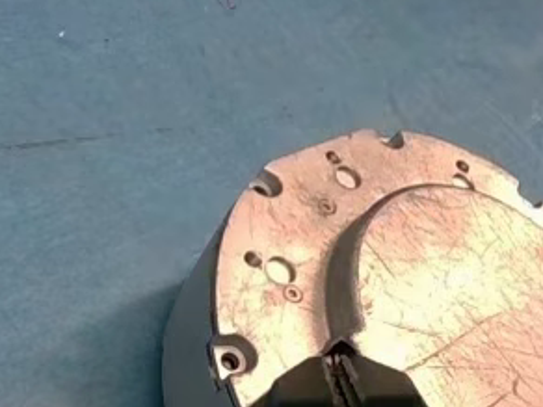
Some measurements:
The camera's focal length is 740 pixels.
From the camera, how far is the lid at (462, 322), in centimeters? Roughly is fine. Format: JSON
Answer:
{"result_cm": 12}
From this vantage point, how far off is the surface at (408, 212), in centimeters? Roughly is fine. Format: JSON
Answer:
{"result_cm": 13}
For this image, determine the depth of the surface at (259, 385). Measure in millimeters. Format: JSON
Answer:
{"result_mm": 105}
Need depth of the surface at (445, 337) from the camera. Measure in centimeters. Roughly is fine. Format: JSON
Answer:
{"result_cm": 12}
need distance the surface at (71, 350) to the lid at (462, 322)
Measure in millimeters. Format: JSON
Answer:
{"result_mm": 74}
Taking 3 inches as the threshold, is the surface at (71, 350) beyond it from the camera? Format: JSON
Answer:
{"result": true}
